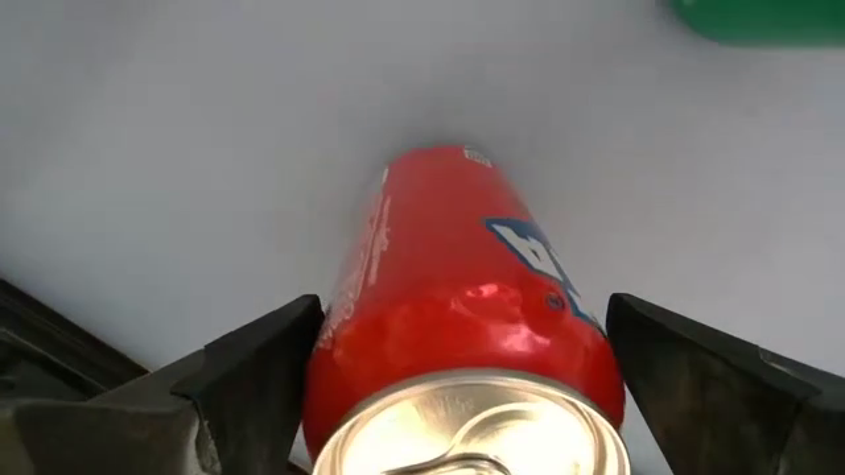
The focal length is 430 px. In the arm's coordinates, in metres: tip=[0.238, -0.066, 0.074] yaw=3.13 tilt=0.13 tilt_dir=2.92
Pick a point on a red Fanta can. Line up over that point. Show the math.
Red Fanta can: at (461, 304)
Where the gripper would land: (466, 316)
Offset right in the picture: about -0.008 m
Offset up in the picture: about 0.021 m
Picture right, in the arm's axes = (cos(yaw), sin(yaw)) = (cos(3.13), sin(3.13)) = (-1.000, 0.012)
Picture up, in the arm's axes = (-sin(yaw), cos(yaw)) = (-0.012, -1.000)
Move = offset right * picture right + offset up * picture up = -0.008 * (-1.000, 0.012) + 0.021 * (-0.012, -1.000) = (0.008, -0.021) m
New position = tip + move = (0.238, -0.066) + (0.008, -0.021) = (0.246, -0.087) m
Length of the move = sqrt(0.008^2 + (-0.021)^2) = 0.022 m
Lined up before moving (within 0.02 m)? 0.022 >= 0.02, so no
